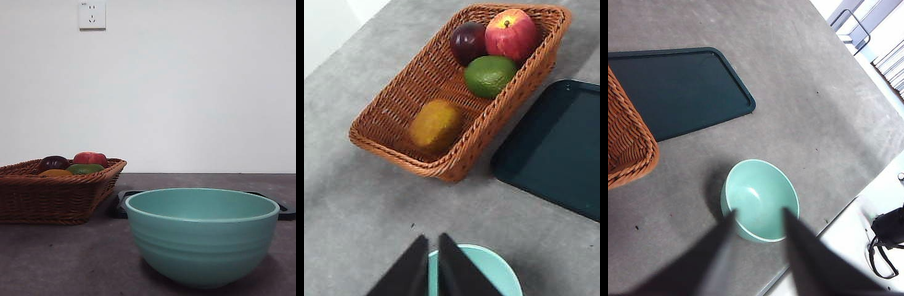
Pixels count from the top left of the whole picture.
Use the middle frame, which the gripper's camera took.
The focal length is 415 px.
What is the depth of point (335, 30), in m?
1.583
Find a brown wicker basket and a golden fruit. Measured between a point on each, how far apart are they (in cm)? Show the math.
Brown wicker basket: at (406, 94), depth ≈ 59.6 cm
Golden fruit: at (437, 124), depth ≈ 49.6 cm
Gap across the image ≈ 6.5 cm
Depth gap = 59.6 - 49.6 = 10.0 cm
Straight-line distance = sqrt(gap across the image^2 + depth gap^2) = sqrt(6.5^2 + 10.0^2) = 11.9 cm
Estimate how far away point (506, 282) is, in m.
0.343
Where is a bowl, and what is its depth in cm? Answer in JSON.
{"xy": [507, 278], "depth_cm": 34.2}
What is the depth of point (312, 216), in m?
0.569
